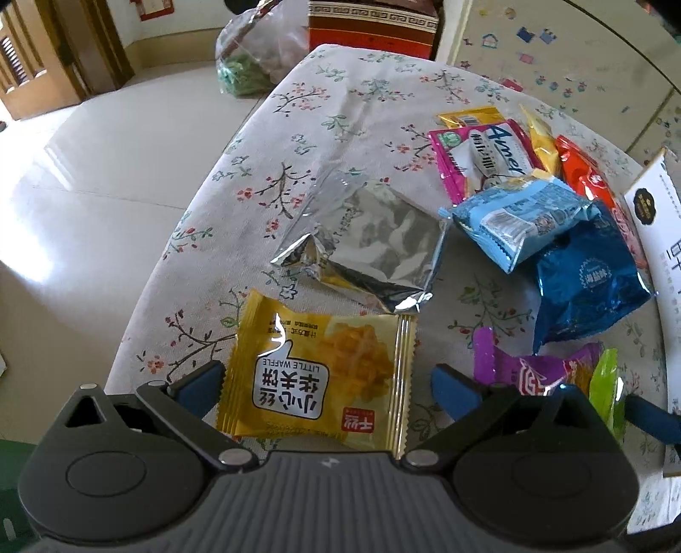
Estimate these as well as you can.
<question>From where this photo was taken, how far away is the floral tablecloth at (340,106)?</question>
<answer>22.6 centimetres</answer>
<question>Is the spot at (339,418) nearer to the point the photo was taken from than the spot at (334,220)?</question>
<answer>yes</answer>
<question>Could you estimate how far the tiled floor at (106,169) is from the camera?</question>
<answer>57.6 centimetres</answer>
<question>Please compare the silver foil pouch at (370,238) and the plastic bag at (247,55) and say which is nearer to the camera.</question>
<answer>the silver foil pouch</answer>
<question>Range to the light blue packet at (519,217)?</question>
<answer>13.7 centimetres</answer>
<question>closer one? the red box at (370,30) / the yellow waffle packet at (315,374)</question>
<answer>the yellow waffle packet</answer>
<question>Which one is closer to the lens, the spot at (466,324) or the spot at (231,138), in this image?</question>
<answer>the spot at (466,324)</answer>
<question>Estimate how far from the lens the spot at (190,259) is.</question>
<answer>17.1 centimetres</answer>
